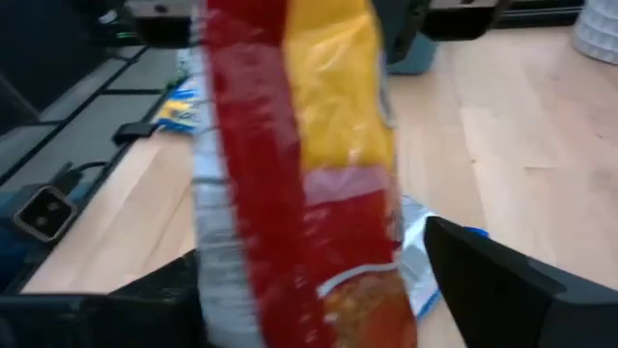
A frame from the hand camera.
So how far away from us is the packet near x=301, y=285 in this picture?
A: 10.5 cm B: 3.5 cm C: 6.1 cm D: 2.1 cm
-> C
Looking at the image, is the packet near x=301, y=285 situated on the gripper's left or right?
A: left B: right
-> A
